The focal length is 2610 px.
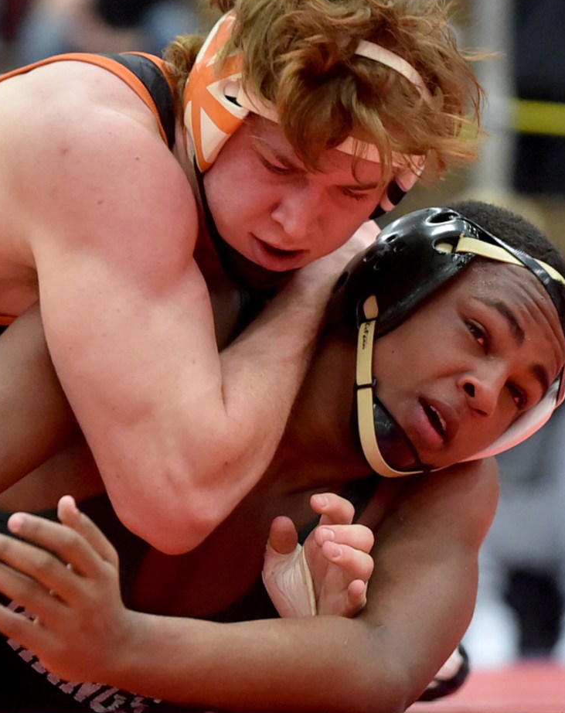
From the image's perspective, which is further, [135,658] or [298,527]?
[298,527]

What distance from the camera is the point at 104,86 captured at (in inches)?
182

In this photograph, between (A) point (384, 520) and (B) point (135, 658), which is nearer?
(B) point (135, 658)

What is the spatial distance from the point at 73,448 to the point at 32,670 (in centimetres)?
46

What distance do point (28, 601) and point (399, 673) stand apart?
1.01 m

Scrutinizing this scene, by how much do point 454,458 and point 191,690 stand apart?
1.07 metres

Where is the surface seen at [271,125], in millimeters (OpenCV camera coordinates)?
(-20, -420, 4745)

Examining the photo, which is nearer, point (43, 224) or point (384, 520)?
point (43, 224)

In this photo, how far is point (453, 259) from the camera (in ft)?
16.8

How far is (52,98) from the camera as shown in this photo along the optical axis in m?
4.52

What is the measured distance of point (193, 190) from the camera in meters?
4.99

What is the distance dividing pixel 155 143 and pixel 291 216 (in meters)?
0.31

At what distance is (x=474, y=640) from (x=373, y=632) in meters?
6.75

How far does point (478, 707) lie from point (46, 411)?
1.78 metres

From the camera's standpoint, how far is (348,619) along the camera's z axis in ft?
14.9

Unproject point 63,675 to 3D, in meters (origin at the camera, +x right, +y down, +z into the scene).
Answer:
(-0.33, 0.48, 3.90)

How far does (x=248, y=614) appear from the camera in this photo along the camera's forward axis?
5.03 m

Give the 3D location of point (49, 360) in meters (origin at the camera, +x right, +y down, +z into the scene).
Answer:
(-0.40, 0.01, 4.50)

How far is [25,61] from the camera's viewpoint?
11.0 m

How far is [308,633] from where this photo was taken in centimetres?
435

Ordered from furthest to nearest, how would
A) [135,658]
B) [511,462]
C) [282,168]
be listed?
1. [511,462]
2. [282,168]
3. [135,658]

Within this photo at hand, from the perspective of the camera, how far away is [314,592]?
469 centimetres

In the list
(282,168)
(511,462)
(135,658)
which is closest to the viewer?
(135,658)
